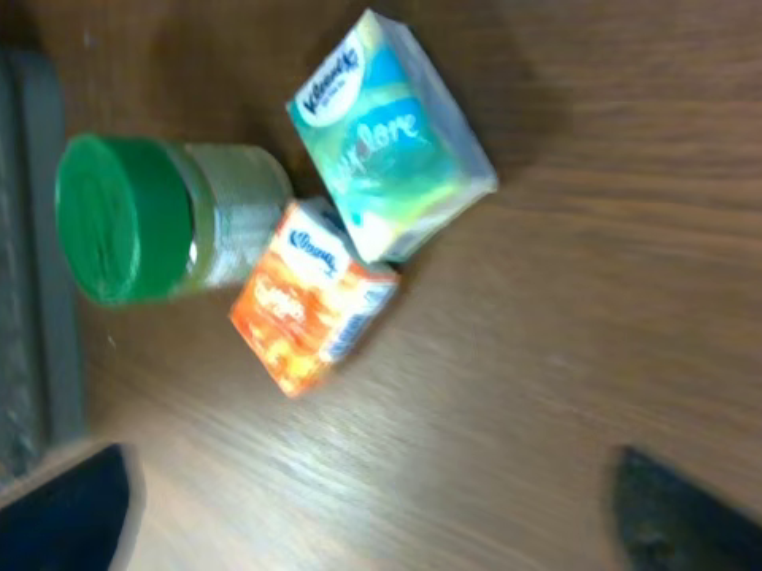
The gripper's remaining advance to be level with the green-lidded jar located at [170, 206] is 112 millimeters.
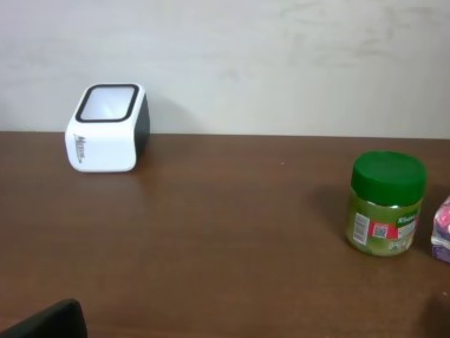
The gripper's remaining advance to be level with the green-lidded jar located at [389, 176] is 233 millimeters.
